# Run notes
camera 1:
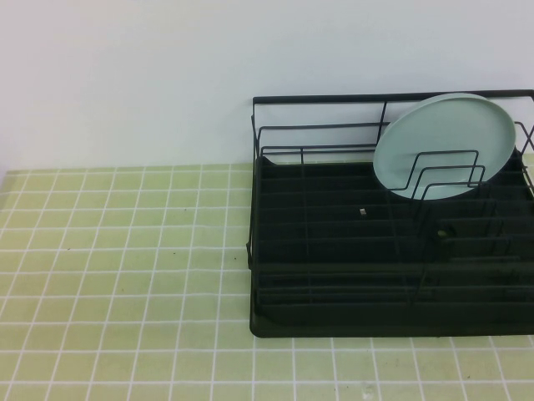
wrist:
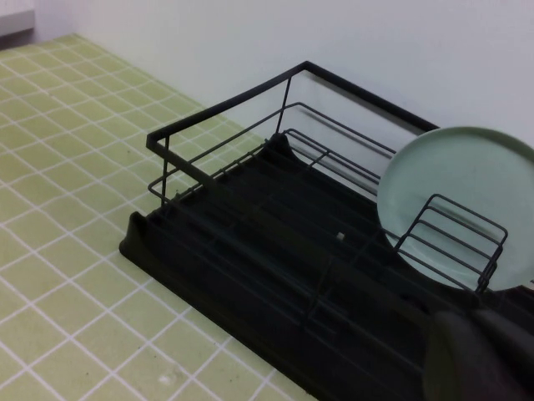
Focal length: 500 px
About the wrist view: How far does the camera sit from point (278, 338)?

17.9in

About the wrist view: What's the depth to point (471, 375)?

3.4in

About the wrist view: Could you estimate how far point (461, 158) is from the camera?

20.6in

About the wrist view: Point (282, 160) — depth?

26.6in

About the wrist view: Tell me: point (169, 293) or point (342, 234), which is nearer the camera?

point (169, 293)

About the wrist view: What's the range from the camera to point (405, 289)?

21.8in

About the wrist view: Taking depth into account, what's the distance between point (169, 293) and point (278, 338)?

4.3in

